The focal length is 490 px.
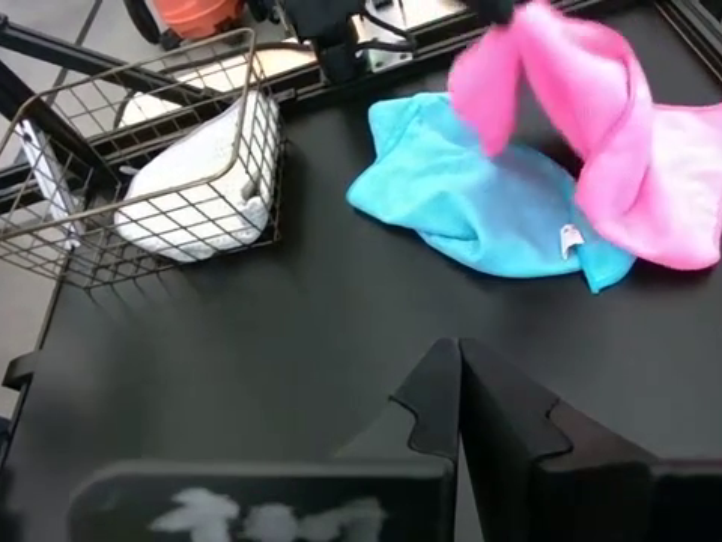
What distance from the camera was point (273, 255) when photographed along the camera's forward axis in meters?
0.50

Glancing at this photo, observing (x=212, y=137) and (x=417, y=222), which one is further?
(x=212, y=137)

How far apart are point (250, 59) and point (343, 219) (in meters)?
0.17

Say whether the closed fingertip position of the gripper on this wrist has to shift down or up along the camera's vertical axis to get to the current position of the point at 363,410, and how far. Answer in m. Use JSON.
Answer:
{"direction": "down", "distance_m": 0.088}

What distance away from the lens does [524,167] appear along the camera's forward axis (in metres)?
0.43

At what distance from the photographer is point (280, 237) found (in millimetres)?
506

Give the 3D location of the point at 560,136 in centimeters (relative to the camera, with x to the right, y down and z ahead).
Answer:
(19.4, -13.1, 45.5)

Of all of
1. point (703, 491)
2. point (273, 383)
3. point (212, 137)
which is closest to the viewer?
point (703, 491)

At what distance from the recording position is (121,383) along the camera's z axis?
470mm

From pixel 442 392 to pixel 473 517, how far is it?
0.916ft

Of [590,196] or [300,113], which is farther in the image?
[300,113]

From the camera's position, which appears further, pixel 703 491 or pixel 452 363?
pixel 452 363

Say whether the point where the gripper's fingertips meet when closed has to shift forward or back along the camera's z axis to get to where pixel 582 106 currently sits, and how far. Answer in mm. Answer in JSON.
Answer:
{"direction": "forward", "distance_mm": 198}

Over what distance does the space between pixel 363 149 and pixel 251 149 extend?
4.79 inches

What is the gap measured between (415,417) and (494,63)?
32.5 cm

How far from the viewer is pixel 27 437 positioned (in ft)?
1.54

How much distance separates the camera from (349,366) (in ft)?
1.31

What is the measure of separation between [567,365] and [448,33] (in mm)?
437

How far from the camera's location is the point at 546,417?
0.214 ft

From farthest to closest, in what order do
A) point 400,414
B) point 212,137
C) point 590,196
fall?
1. point 212,137
2. point 590,196
3. point 400,414

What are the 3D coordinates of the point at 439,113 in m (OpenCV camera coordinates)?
(0.082, -0.161, 0.493)

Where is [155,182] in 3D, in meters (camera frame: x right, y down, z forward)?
(-0.226, -0.098, 0.561)

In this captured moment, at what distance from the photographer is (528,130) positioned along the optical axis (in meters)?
0.47

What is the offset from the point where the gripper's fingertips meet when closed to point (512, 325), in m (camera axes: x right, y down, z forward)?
(0.097, 0.024, 0.263)

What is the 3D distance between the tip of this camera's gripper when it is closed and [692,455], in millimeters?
274

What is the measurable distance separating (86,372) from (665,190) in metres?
0.54

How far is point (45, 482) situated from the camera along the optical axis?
17.19 inches
